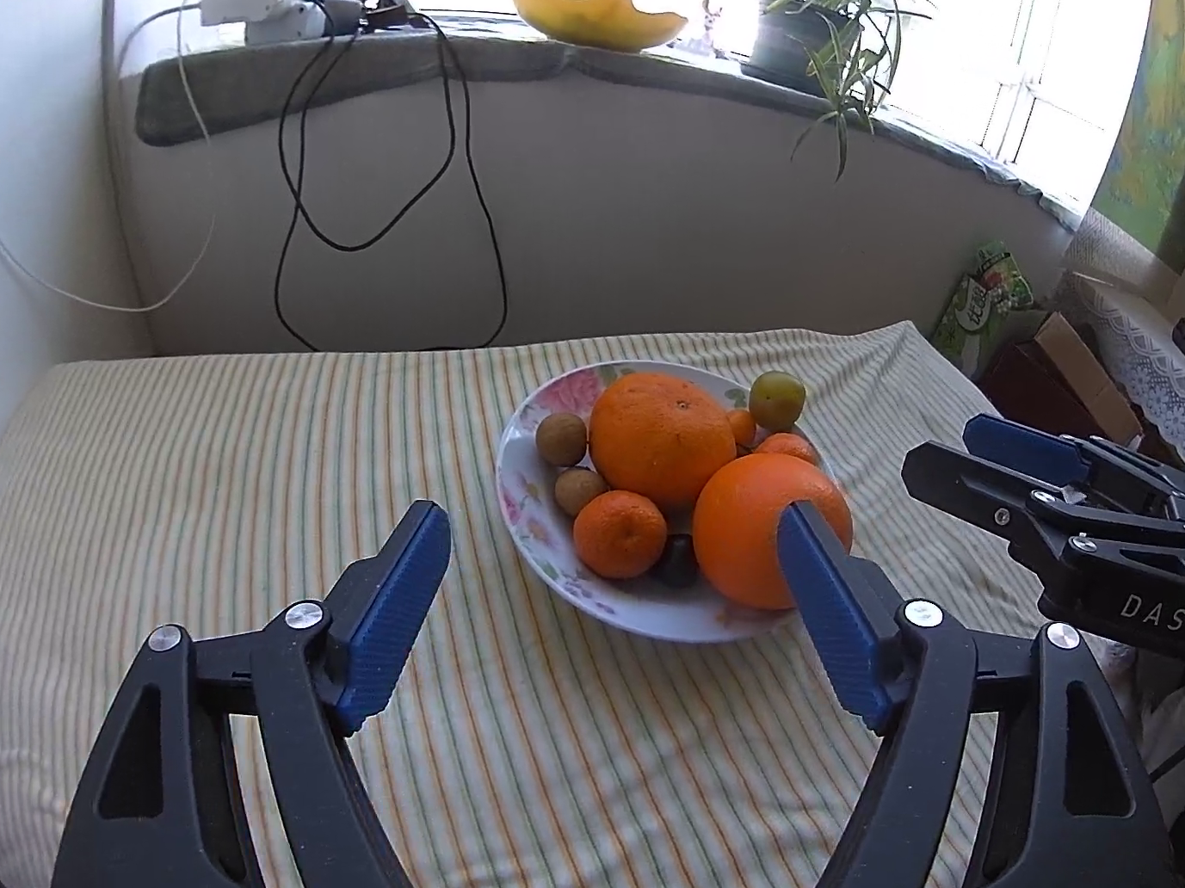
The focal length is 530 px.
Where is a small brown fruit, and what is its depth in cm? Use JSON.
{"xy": [559, 438], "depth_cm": 25.2}
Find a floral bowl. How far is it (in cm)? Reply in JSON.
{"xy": [640, 605], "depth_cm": 20.4}
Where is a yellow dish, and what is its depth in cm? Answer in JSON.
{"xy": [607, 18], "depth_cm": 40.5}
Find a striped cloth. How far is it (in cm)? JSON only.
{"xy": [554, 760], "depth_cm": 15.9}
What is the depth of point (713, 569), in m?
0.20
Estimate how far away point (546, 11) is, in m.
0.42
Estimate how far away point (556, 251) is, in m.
0.54
